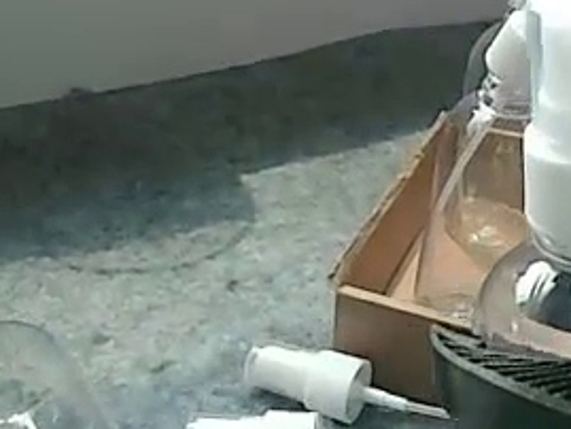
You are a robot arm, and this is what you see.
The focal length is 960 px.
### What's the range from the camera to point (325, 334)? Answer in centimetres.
36.4cm

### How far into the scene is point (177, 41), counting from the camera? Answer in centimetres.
53.2cm

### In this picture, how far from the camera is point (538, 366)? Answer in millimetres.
161mm

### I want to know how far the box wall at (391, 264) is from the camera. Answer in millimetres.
388mm

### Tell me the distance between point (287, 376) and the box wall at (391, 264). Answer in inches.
3.3in

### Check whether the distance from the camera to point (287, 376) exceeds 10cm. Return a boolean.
true

